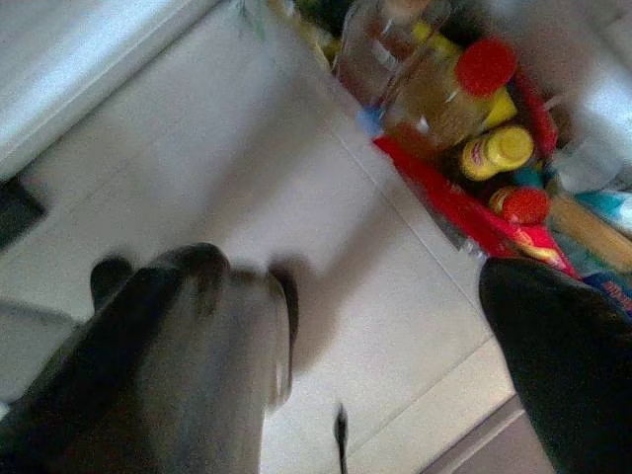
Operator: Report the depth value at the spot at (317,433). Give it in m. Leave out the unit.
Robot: 0.664
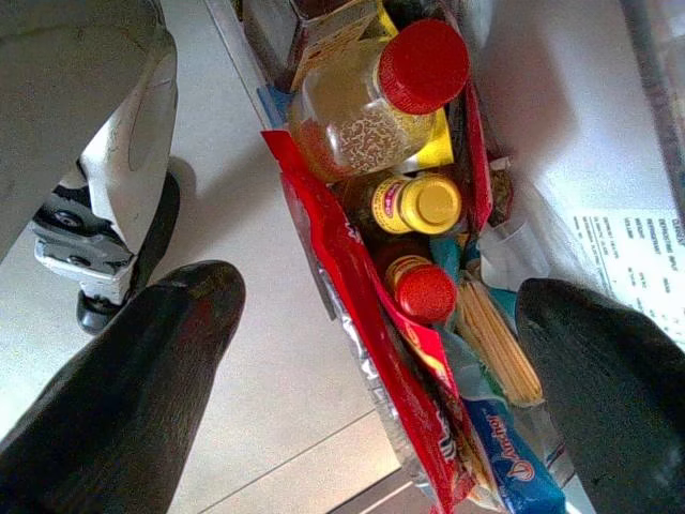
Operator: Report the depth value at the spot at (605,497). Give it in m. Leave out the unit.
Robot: 0.072
